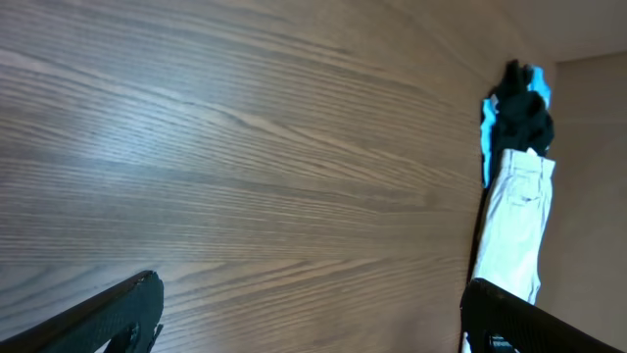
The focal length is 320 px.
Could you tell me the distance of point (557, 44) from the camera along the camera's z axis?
782 mm

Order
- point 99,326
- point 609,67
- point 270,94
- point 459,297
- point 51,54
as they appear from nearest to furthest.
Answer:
1. point 99,326
2. point 51,54
3. point 270,94
4. point 459,297
5. point 609,67

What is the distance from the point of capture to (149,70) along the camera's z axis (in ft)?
0.940

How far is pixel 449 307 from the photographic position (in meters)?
0.636

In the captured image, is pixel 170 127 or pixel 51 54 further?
pixel 170 127

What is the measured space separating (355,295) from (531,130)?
0.541 m

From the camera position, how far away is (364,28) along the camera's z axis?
0.441 metres

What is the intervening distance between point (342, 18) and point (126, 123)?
0.293m

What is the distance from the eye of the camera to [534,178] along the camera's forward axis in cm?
72.2

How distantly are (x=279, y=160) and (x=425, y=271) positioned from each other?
368 millimetres

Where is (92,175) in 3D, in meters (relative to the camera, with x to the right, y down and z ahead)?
(-0.188, -0.002, 0.267)

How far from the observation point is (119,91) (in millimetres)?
274

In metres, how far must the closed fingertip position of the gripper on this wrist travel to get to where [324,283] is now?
0.355

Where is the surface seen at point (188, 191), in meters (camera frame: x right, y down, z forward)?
(-0.125, 0.014, 0.316)

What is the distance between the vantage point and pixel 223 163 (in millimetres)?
336

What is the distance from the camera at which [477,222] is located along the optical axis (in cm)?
67.9

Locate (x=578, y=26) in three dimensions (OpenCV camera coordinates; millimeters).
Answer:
(589, -335, 702)

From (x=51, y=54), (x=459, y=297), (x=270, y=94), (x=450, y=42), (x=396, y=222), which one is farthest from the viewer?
(x=459, y=297)

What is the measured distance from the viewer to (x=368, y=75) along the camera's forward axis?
45.2 centimetres

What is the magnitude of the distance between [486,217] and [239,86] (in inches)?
22.44

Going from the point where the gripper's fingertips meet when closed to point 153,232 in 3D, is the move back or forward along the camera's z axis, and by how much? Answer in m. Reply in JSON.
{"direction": "forward", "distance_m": 0.204}

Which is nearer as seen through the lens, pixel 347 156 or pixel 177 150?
pixel 177 150

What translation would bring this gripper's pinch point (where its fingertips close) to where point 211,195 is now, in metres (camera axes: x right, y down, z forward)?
(-0.106, -0.015, 0.234)

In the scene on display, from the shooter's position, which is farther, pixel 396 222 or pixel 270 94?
pixel 396 222

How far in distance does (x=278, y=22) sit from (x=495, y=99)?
0.505 metres

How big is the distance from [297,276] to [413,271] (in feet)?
0.817

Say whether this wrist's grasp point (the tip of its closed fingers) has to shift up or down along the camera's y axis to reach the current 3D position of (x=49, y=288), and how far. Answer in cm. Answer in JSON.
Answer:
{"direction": "down", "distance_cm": 5.7}
